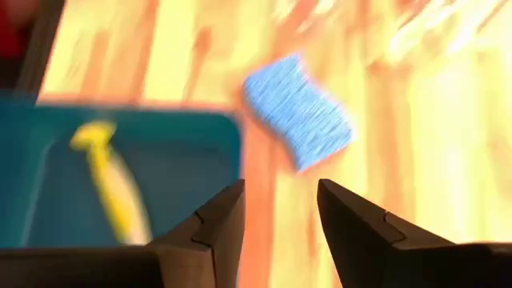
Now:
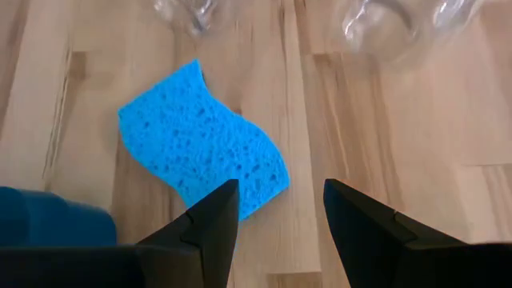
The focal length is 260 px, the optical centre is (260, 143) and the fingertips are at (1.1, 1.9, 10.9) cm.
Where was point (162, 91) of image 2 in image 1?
[274, 71]
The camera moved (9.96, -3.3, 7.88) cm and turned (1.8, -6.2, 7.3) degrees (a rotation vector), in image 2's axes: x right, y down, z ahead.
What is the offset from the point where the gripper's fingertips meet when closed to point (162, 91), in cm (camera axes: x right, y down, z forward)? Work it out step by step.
Match in image 1: (274, 71)
Lens distortion: small
Corrected for the turn = (274, 71) rotated by (-1.8, 6.2, -7.3) degrees = (293, 76)
Parallax in x = 293 − 162 = 131 px
Pixels from centre = 293 − 260 = 33 px
Depth = (focal length × move right − pixels from centre × move ahead) ÷ parallax = (260 × 9.96 − 33 × 7.88) ÷ 131 = (2589.6 − 260.04) ÷ 131 = 2329.56 ÷ 131 = 17.8 cm
Right of the camera = (x − centre x) × depth ÷ focal length = (162 − 260) × 17.8 ÷ 260 = -6.7 cm
Down from the camera = (y − centre y) × depth ÷ focal length = (91 − 143) × 17.8 ÷ 260 = -3.6 cm
Offset = (right, down, depth) − fingertips = (-6.7, -3.6, 17.8) − (1.1, 1.9, 10.9) = (-7.8, -5.5, 6.9) cm
Between the fingers? no
